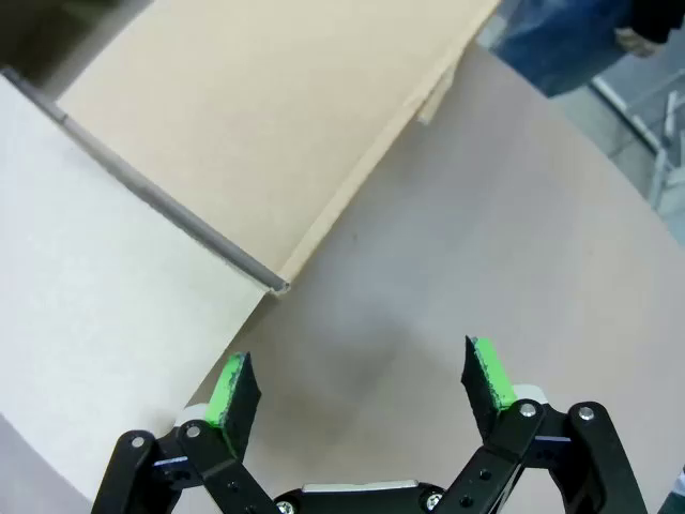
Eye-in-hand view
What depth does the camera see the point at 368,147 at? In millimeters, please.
About 152 mm.
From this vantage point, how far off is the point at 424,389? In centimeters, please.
About 25.4 cm.
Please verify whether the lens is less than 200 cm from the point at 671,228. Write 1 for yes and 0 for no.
1
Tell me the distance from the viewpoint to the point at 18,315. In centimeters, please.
That's 12.7 cm.
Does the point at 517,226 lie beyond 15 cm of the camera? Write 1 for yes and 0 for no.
1
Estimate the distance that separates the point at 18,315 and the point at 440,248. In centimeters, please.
About 25.3 cm apart.
